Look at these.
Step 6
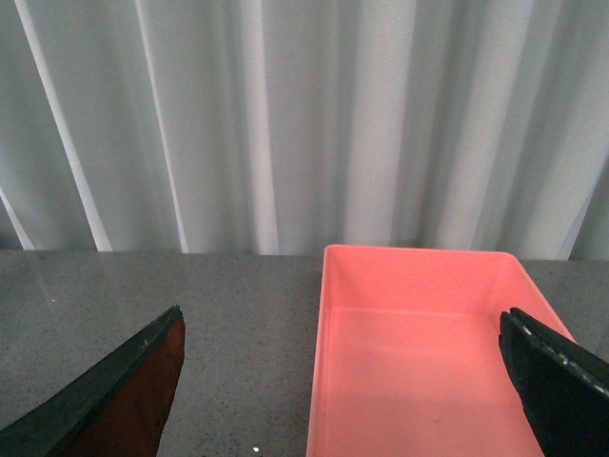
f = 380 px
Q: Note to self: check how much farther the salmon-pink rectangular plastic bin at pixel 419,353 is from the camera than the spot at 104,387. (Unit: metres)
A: 0.410
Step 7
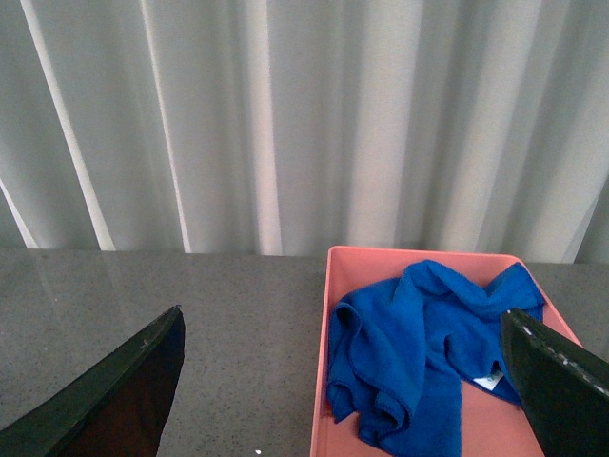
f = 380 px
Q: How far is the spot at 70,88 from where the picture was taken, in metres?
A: 0.555
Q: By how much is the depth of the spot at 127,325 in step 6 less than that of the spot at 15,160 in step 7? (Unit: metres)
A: 0.101
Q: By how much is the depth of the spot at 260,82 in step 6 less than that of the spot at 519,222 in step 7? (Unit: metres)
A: 0.135
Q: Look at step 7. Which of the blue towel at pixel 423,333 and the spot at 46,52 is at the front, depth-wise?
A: blue towel at pixel 423,333
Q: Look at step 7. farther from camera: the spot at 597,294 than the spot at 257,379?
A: Yes.
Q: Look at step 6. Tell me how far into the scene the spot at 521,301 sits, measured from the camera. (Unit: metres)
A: 0.453
